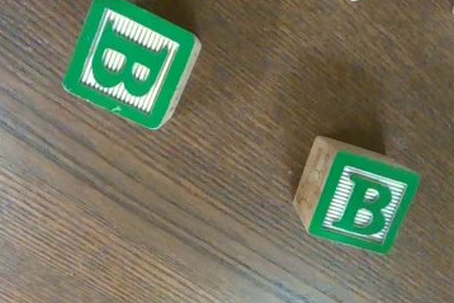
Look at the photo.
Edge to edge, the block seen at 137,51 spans 0.031 m.
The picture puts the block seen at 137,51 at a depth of 0.117 m.
